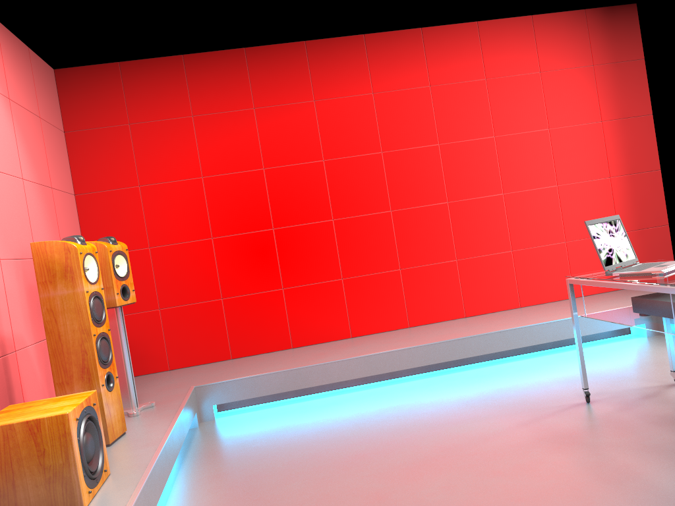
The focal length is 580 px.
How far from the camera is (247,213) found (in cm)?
478

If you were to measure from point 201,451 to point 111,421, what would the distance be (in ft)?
2.10

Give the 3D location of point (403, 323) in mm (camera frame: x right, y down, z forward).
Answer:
(554, 599, 4941)

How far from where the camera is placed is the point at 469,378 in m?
4.00

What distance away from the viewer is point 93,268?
2.98m

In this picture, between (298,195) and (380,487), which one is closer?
(380,487)

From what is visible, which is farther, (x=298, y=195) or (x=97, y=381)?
(x=298, y=195)

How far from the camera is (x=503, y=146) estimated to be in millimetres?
5051

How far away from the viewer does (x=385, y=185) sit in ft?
16.1

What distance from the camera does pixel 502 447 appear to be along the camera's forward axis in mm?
2725

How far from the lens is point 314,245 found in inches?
191

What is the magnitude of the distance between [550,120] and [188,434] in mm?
3899

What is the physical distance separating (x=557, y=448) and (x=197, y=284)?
3.06m

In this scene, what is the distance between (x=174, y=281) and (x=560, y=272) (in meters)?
3.29

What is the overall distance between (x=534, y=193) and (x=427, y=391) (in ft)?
7.21

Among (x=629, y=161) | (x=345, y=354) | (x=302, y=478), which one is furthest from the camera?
(x=629, y=161)

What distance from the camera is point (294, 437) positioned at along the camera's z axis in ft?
10.9

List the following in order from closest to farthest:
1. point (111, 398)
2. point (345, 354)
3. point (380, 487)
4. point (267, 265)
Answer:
point (380, 487) → point (111, 398) → point (345, 354) → point (267, 265)

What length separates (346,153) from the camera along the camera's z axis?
488 cm

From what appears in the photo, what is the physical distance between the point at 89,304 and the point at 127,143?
7.13 feet

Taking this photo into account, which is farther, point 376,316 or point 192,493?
point 376,316

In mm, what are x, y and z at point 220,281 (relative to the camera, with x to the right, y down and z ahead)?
(-950, 233, 4748)

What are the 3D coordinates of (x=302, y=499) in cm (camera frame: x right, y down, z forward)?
(-15, 105, 250)
